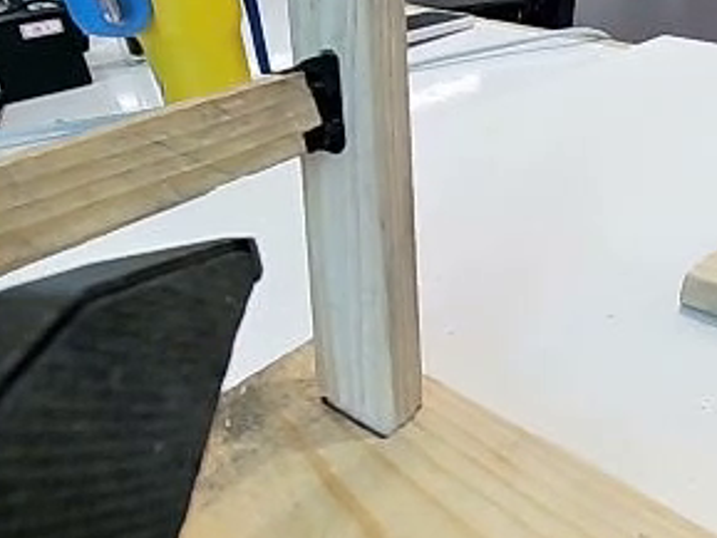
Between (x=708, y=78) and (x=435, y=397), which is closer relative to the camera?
(x=435, y=397)

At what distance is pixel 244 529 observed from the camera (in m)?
0.23

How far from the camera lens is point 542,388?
0.950 feet

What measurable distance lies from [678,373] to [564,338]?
5.1 cm

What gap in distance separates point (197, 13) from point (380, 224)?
16.61 inches

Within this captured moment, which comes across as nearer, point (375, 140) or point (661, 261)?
point (375, 140)

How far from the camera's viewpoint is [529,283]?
351 millimetres

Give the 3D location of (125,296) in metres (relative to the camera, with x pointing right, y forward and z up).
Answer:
(-0.021, 0.077, -0.002)

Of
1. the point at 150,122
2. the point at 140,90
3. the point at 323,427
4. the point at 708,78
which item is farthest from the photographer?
the point at 140,90

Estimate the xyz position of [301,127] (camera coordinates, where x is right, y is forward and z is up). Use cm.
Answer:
(-1.6, 22.7, 4.2)

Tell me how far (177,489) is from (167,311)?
0.73 inches

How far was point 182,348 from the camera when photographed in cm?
8.7

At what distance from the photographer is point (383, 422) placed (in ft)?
0.84

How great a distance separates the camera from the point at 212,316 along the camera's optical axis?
9.3 centimetres

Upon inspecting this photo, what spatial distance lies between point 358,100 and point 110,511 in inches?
6.84

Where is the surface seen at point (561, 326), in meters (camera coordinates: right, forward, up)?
(0.088, 0.320, -0.026)

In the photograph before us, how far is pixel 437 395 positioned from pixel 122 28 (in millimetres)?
427

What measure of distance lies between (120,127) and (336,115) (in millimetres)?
61

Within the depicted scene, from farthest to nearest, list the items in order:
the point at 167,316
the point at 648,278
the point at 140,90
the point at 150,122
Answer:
1. the point at 140,90
2. the point at 648,278
3. the point at 150,122
4. the point at 167,316

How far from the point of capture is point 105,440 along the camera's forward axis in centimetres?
7.4

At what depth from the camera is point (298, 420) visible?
26.9 centimetres

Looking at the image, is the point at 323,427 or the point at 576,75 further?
the point at 576,75

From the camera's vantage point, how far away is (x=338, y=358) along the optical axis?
0.27m
